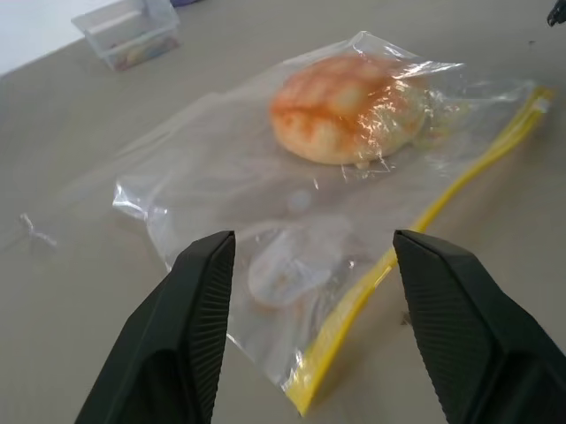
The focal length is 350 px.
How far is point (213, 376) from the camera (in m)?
0.074
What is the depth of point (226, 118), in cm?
25.5
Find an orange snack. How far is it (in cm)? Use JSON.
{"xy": [348, 109], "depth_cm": 19.3}
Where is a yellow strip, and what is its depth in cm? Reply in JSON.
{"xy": [307, 379], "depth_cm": 11.8}
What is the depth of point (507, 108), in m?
0.193
